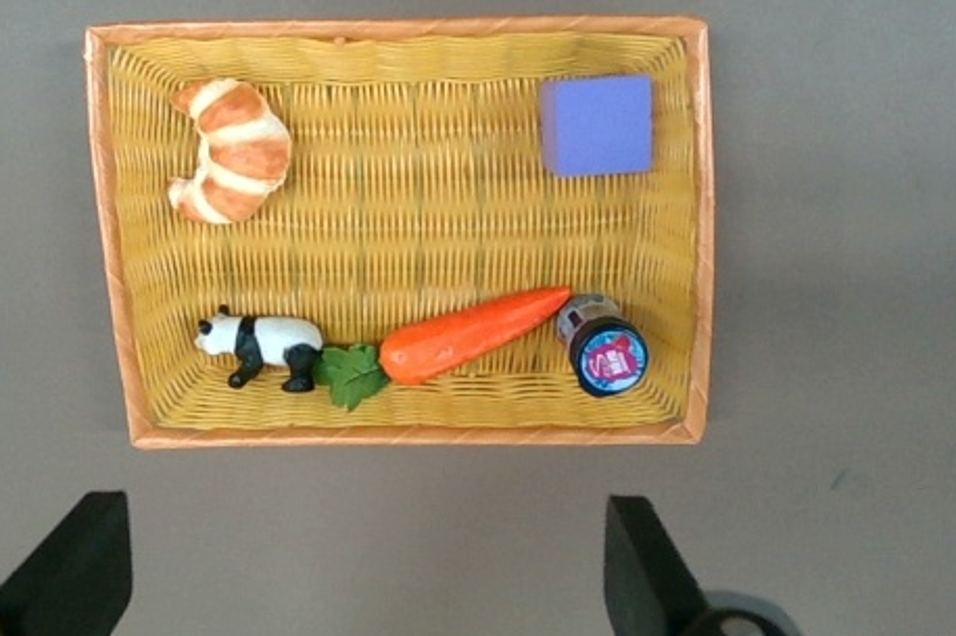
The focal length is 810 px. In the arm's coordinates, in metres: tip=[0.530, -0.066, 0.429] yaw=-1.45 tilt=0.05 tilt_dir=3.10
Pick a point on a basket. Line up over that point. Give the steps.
Basket: pixel (418, 209)
Going straight down, the gripper lands at: (408, 244)
Error right in the image ≈ 0.008 m
Error up in the image ≈ 0.025 m
Image right, in the arm's axes = (cos(yaw), sin(yaw)) = (cos(-1.45), sin(-1.45)) = (0.121, -0.993)
Image up, in the arm's axes = (-sin(yaw), cos(yaw)) = (0.993, 0.121)
Move = error right × image right + error up × image up = 0.008 × (0.121, -0.993) + 0.025 × (0.993, 0.121) = (0.026, -0.005) m
New position = tip + move = (0.530, -0.066) + (0.026, -0.005) = (0.556, -0.071) m
Length of the move = √(0.026² + (-0.005)²) = 0.026 m
Lined up before the move (within 0.02 m)? 0.026 ≥ 0.02, so no
